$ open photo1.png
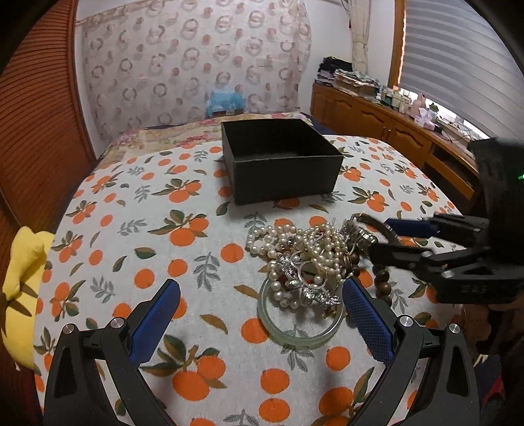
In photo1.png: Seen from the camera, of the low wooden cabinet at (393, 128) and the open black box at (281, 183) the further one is the low wooden cabinet.
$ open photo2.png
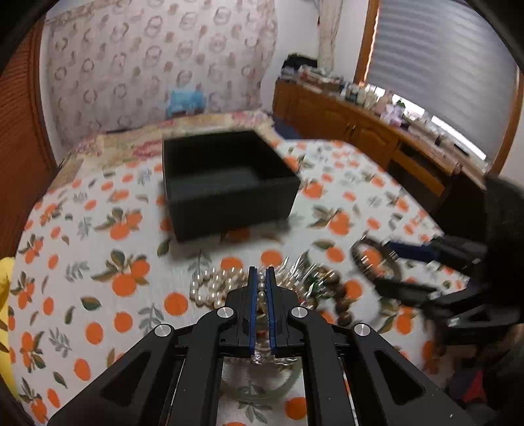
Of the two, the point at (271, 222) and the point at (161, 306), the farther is the point at (271, 222).
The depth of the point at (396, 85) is 113cm.
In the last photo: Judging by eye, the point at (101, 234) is 18cm from the camera.
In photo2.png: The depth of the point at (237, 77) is 163cm.
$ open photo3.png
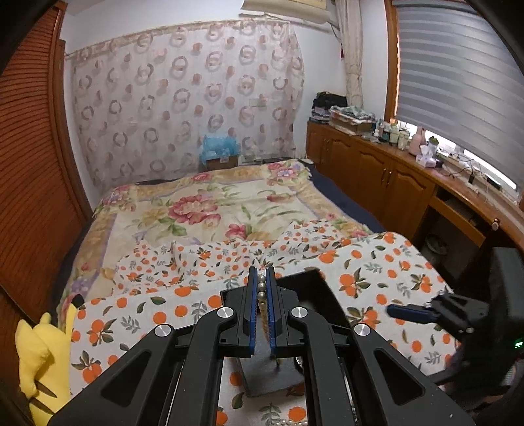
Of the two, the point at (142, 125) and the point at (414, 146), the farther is the point at (142, 125).
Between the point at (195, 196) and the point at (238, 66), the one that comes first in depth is the point at (195, 196).
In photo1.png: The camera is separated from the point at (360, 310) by 8cm.
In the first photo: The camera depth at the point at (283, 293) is 15cm.
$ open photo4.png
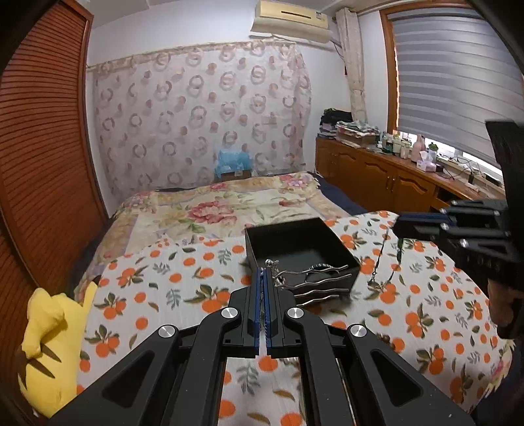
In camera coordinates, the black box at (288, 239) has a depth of 33cm.
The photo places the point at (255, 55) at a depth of 153cm.
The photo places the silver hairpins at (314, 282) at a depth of 22cm.
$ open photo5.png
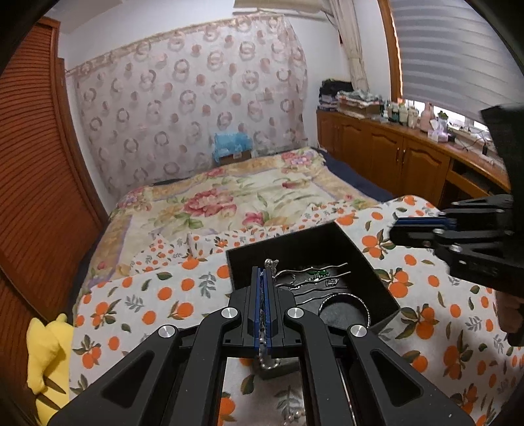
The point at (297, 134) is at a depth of 195cm.
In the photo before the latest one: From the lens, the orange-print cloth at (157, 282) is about 28cm away.
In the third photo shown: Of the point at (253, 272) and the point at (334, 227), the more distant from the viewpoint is the point at (334, 227).
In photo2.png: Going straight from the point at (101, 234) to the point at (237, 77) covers 207cm.
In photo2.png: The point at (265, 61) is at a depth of 159cm.
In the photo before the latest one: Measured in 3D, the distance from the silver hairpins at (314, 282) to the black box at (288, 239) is 12cm.
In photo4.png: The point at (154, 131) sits 163cm from the camera.
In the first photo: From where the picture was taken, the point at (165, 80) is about 139cm away.
